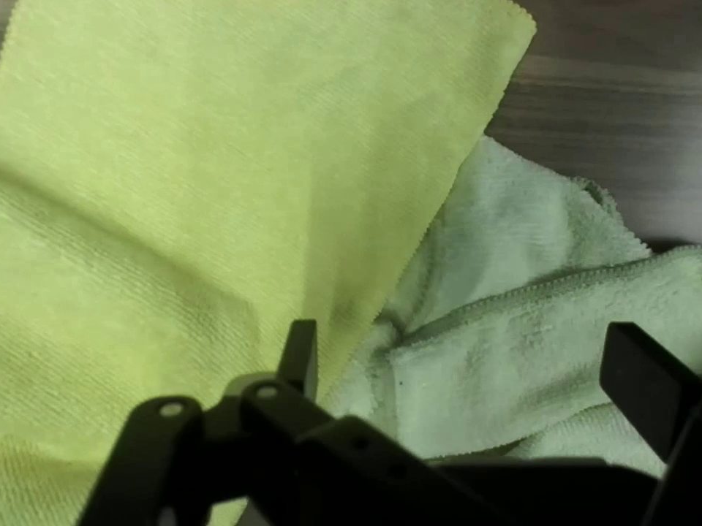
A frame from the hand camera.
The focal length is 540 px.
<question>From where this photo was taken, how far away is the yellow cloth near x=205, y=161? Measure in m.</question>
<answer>around 0.196 metres</answer>
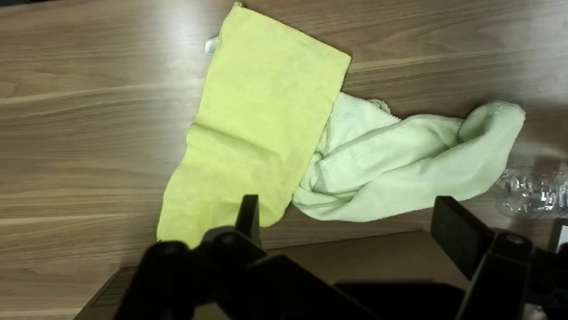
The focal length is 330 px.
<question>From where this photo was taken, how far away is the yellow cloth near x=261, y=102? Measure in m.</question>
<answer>around 0.407 metres</answer>
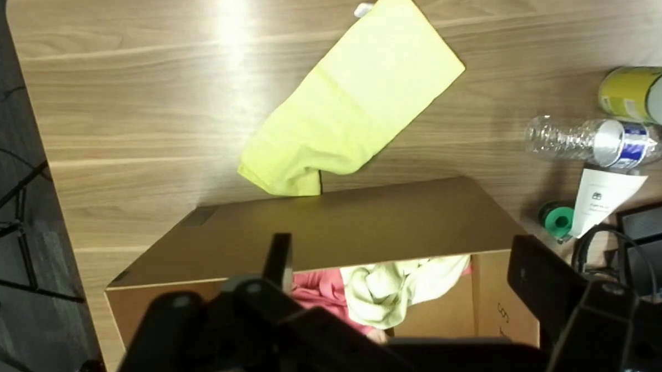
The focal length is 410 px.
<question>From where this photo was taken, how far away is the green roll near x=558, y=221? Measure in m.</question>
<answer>around 0.626 metres</answer>
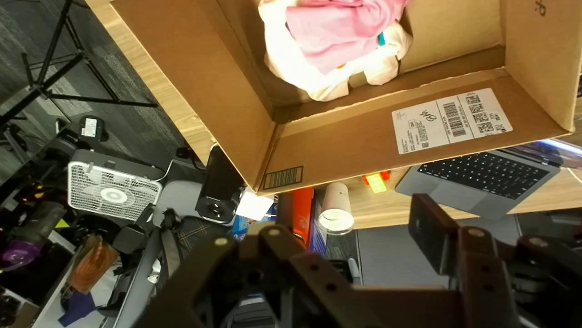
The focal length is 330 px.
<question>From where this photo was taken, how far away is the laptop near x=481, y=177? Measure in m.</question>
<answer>around 0.840 metres</answer>
